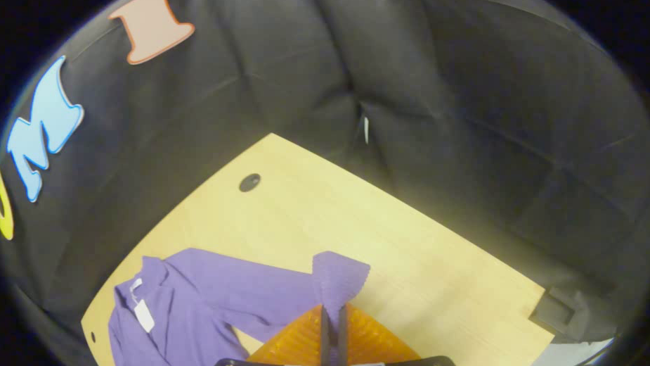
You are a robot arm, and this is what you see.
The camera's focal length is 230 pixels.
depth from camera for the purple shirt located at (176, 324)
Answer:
Roughly 0.248 metres.
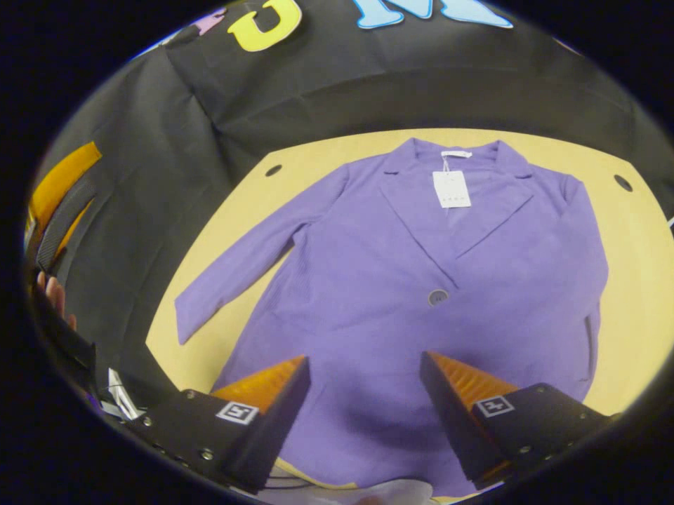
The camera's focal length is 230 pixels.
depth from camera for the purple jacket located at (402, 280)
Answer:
Roughly 0.214 metres.
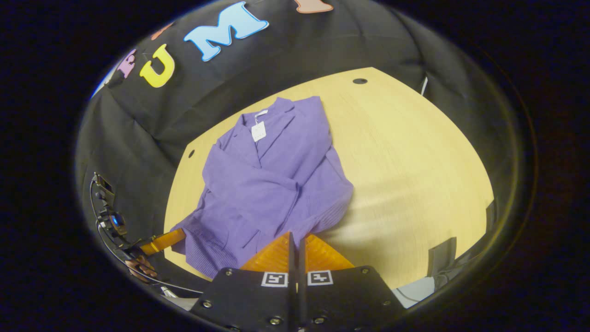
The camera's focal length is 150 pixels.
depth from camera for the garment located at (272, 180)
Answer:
Roughly 0.265 metres.
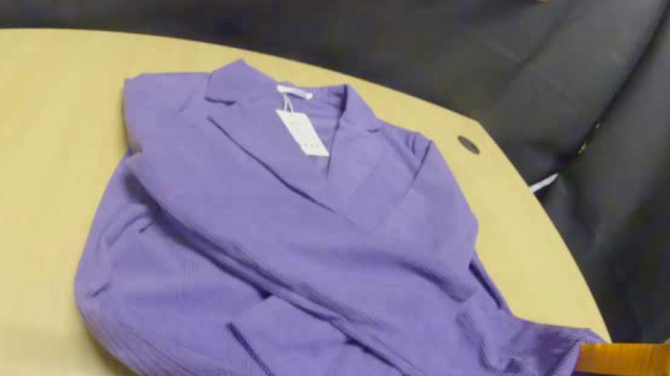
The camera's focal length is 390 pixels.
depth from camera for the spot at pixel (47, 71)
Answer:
Roughly 0.421 metres.
